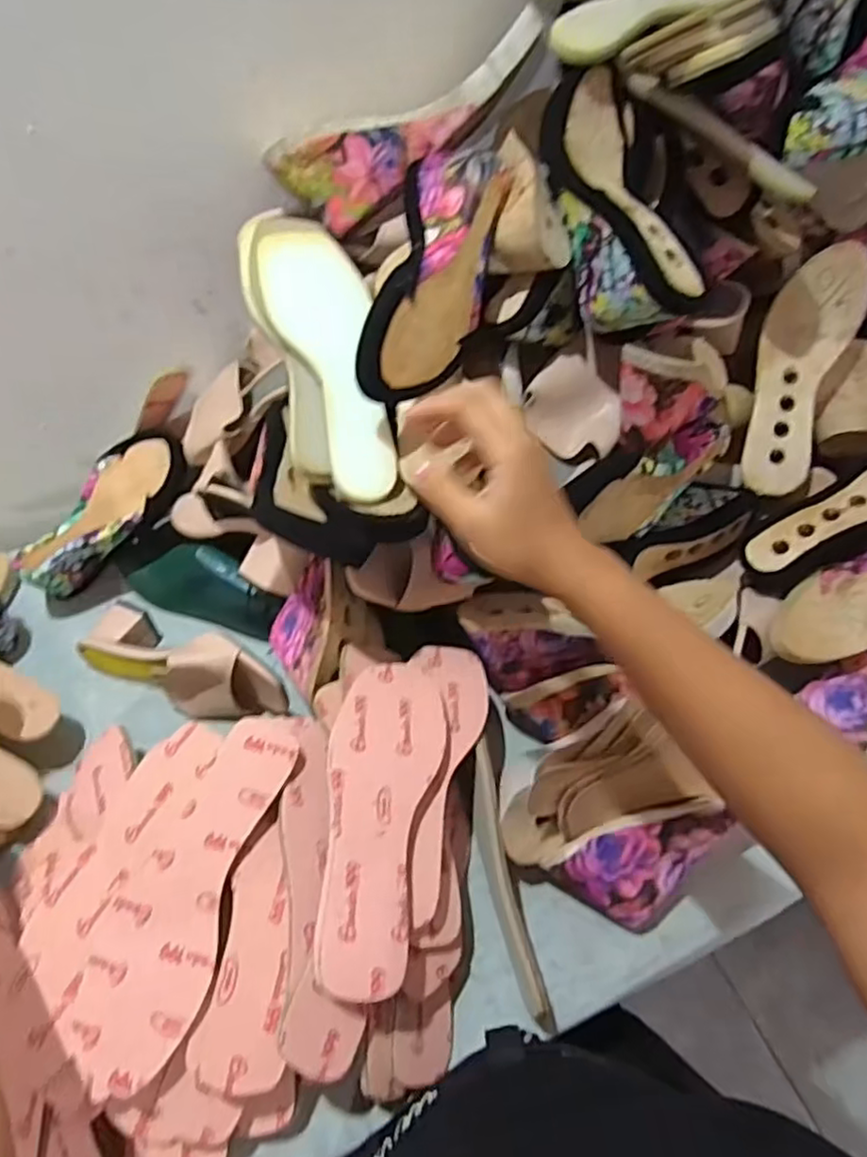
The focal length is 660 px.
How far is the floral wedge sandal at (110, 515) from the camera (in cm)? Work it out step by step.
Opposite edges: (30, 585), (176, 440)
Real size ≈ 21.9 cm
Size in pixels = √((176 − 30)² + (585 − 440)²) = 206 px
Distance = focal length × real size / size in pixels = 660 × 21.9 / 206 = 70.2 cm
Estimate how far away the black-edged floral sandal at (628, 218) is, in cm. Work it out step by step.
Opposite edges: (579, 67), (651, 326)
Real size ≈ 21.4 cm
Size in pixels = √((651 − 579)² + (326 − 67)²) = 269 px
Distance = focal length × real size / size in pixels = 660 × 21.4 / 269 = 52.5 cm
